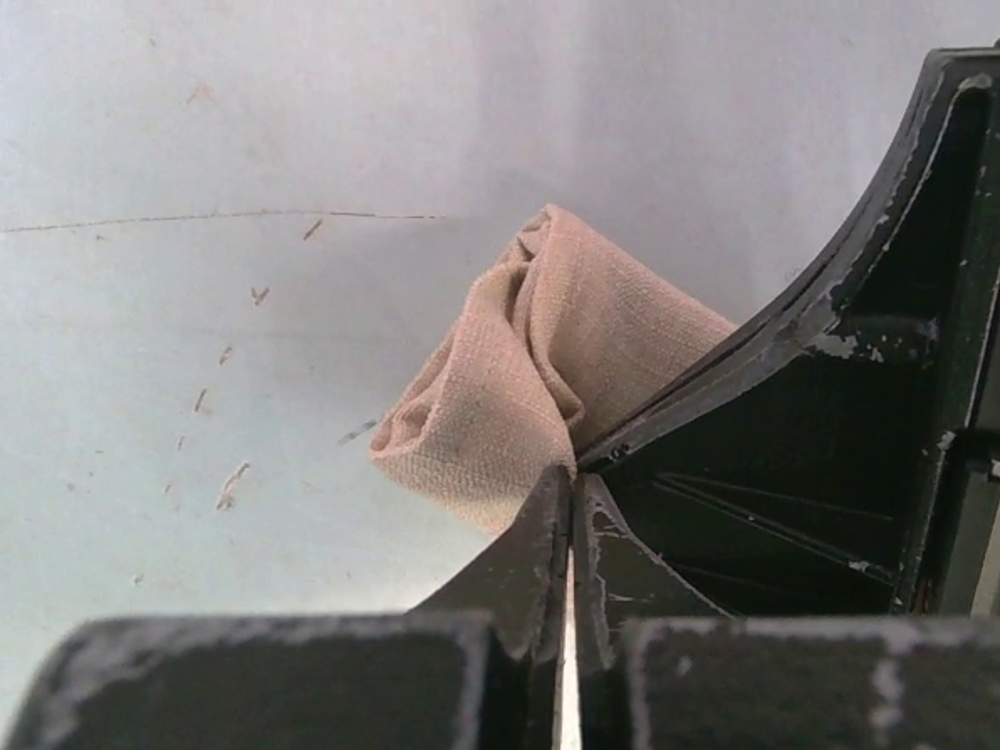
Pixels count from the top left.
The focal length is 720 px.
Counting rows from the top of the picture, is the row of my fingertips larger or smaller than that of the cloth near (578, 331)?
larger
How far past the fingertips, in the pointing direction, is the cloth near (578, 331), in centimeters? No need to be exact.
4
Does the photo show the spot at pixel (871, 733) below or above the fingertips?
below
